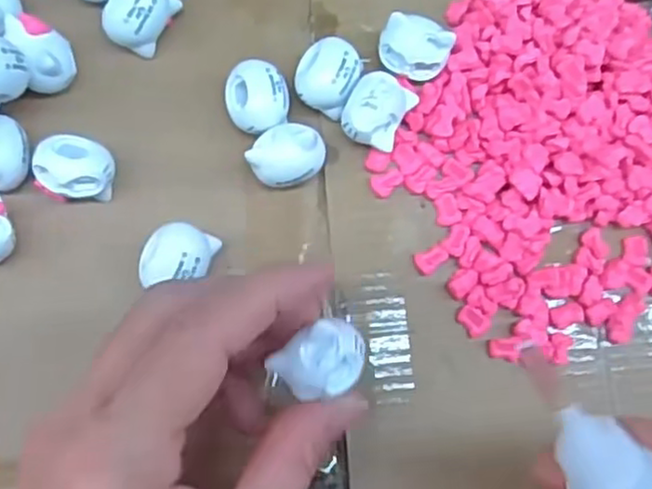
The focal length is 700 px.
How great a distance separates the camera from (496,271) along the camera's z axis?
25.3 centimetres

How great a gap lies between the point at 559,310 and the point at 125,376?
6.34 inches

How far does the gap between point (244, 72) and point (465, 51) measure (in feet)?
0.274

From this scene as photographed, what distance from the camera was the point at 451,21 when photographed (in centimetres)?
27.3

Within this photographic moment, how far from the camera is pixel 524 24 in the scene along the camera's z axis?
0.268m

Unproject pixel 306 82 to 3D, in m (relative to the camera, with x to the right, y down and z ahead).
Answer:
(-0.007, -0.058, 0.252)

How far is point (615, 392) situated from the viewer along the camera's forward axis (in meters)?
0.257

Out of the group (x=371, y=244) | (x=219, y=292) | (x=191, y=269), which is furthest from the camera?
(x=371, y=244)

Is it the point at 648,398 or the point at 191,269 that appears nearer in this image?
the point at 191,269

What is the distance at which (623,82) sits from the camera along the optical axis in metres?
0.261

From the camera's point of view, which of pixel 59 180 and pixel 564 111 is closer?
pixel 59 180

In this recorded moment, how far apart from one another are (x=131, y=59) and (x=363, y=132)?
0.301 feet

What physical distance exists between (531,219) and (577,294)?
0.114 ft

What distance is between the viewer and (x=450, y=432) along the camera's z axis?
0.815ft

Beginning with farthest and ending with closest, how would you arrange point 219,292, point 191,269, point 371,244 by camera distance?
point 371,244 > point 191,269 > point 219,292

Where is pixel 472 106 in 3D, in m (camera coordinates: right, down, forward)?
(0.055, -0.052, 0.264)

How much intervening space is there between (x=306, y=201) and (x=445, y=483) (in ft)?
0.368

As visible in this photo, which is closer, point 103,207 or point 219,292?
point 219,292

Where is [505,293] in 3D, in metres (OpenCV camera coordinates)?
(0.065, 0.018, 0.252)

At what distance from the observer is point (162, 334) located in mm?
175

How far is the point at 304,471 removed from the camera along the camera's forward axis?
7.59 inches

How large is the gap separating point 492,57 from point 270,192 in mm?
100

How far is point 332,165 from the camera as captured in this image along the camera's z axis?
0.854 ft
